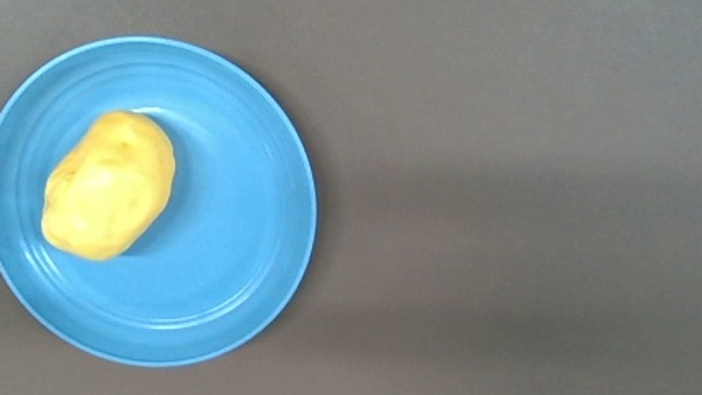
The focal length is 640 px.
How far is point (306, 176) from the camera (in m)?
0.371
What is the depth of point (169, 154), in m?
0.359
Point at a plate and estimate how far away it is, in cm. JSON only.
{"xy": [218, 265], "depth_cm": 40.2}
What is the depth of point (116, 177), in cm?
34.1
